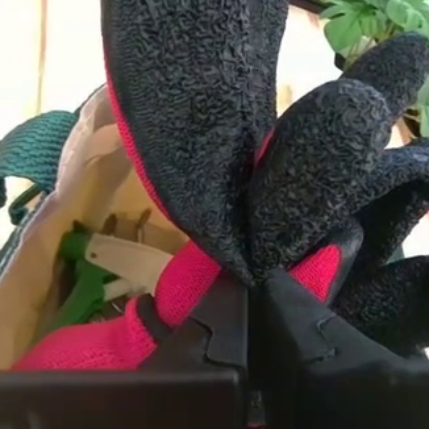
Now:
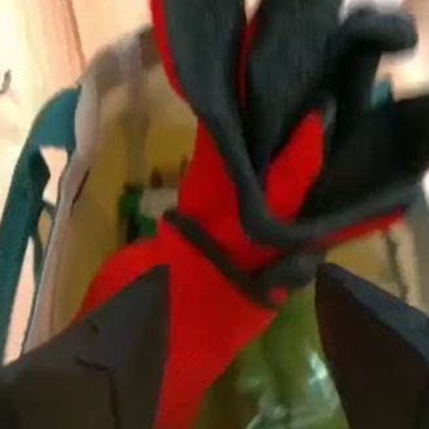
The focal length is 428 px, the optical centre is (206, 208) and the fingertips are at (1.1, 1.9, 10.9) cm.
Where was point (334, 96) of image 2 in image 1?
[362, 229]
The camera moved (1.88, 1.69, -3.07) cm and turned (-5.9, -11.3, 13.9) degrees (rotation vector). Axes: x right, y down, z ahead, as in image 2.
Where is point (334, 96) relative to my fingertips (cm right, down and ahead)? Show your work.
Same point in image 1: (362, 229)
Lens distortion: small
Corrected for the turn = (362, 229) rotated by (5.9, 11.3, -13.9) degrees = (462, 132)
Shift in x = 462 − 334 = 128 px
Pixels from centre = 462 − 206 = 256 px
Depth = (focal length × move right − pixels from centre × move ahead) / shift = (428 × 1.88 − 256 × (-3.07)) / 128 = (804.64 − (-785.92)) / 128 = 1590.56 / 128 = 12.4 cm
Right of the camera = (x − centre x) × depth / focal length = (334 − 206) × 12.4 / 428 = 3.7 cm
Down from the camera = (y − centre y) × depth / focal length = (96 − 208) × 12.4 / 428 = -3.2 cm
From the fingertips = (right, down, depth) − fingertips = (3.7, -3.2, 12.4) − (1.1, 1.9, 10.9) = (2.6, -5.1, 1.5) cm
Between the fingers? no
